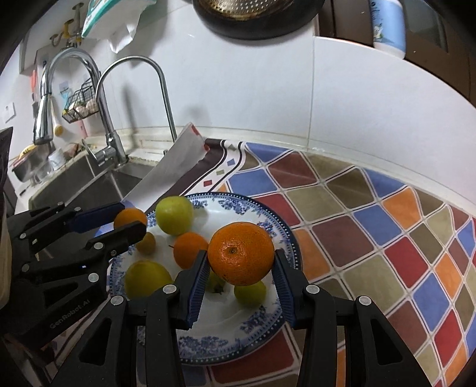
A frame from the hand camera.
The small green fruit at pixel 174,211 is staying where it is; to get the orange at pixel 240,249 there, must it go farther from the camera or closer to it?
farther

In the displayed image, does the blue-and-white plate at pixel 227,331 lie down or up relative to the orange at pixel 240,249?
down

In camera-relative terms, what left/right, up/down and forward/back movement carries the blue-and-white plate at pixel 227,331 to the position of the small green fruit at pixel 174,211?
left: 6.3 cm, up: 10.2 cm and forward: 6.7 cm

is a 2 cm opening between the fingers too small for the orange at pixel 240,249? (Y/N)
Y

